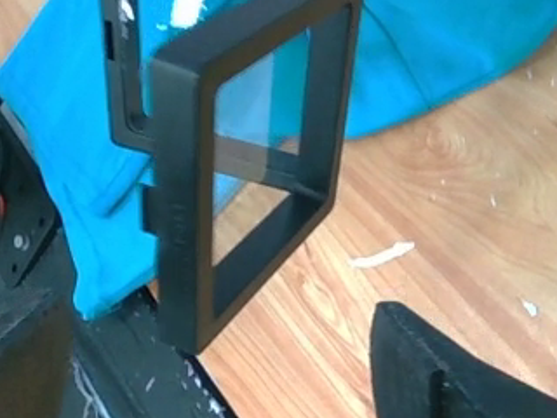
Operator: Which one is farther, camera-wise: point (227, 44) or point (348, 291)? Tell me briefly.
Robot: Point (348, 291) is further.
Operator: Which one is farther, camera-wise: point (138, 173) or point (60, 14)? Tell me briefly.
Robot: Point (60, 14) is further.
Operator: Which one is farther, camera-wise: point (498, 18) or point (401, 319)? Tell me briefly.
Robot: Point (498, 18) is further.
Operator: i need the depth for point (60, 195)
Report lengths in inches. Tell me briefly.
Robot: Roughly 19.2 inches from the viewpoint.
Operator: In the actual world, point (401, 319) is how far from point (348, 291), in inches? Tell me briefly.
Robot: Around 8.7 inches.
Operator: dist point (60, 14) to point (227, 44), in inches? Tell me briefly.
Robot: 17.4 inches or so.
